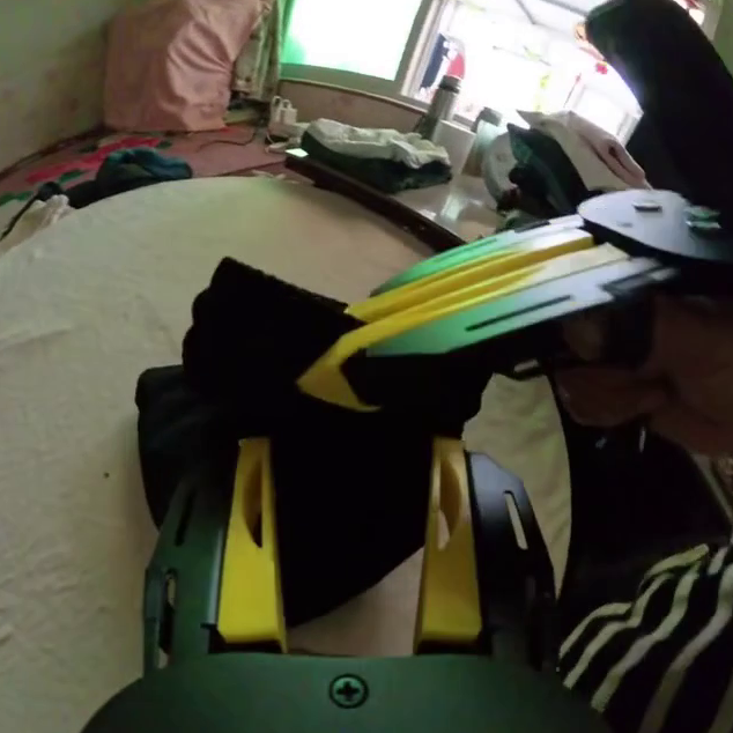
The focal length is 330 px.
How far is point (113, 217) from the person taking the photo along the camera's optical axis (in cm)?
50.8

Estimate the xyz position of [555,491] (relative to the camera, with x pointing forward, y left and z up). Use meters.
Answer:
(0.334, -0.231, -0.139)

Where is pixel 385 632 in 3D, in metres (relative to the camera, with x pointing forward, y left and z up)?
(0.200, -0.018, -0.208)

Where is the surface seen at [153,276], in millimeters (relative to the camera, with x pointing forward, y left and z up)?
(407, 300, 143)

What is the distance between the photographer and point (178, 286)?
1.321 feet

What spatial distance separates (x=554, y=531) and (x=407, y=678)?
1.170 ft

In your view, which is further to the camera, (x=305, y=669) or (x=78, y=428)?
(x=78, y=428)

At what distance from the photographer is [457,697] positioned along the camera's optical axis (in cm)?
3.4

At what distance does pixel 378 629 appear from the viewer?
20.1 centimetres

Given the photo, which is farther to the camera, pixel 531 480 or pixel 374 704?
pixel 531 480

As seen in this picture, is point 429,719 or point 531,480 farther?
point 531,480

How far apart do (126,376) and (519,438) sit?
0.461 metres

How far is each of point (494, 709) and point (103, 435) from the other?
351 millimetres

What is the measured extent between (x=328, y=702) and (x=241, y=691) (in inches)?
0.61

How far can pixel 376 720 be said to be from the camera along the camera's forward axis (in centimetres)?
3.0

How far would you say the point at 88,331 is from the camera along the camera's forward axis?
12.74 inches

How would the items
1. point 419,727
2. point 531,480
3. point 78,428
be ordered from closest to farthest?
point 419,727
point 78,428
point 531,480

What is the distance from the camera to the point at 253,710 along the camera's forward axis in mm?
30

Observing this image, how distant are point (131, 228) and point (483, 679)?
71.1 centimetres

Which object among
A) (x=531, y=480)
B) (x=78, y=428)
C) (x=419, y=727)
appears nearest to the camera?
(x=419, y=727)

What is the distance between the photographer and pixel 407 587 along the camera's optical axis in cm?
22.9

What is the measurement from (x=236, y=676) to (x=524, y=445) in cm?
39.8

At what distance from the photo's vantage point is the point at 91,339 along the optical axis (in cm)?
31.7
